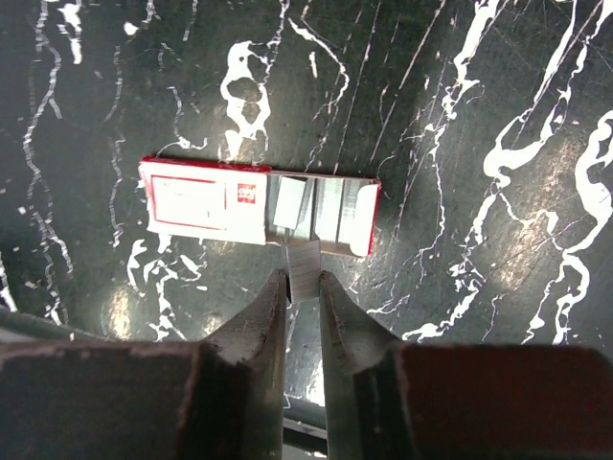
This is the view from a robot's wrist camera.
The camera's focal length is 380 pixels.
* **the spot at (x=375, y=201) distance to camera:** 18.1 cm
* **camera depth of the spot at (x=273, y=144):** 18.9 cm
* **the spot at (x=396, y=29) depth estimate:** 16.2 cm
